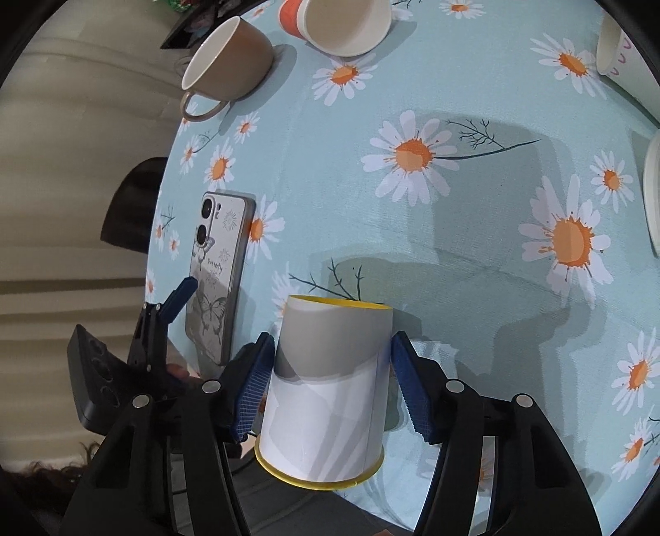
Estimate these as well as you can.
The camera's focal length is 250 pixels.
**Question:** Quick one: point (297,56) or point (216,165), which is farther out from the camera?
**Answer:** point (216,165)

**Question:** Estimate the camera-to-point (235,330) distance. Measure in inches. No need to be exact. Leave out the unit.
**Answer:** 9

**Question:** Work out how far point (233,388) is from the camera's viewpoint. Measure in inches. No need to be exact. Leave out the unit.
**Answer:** 3

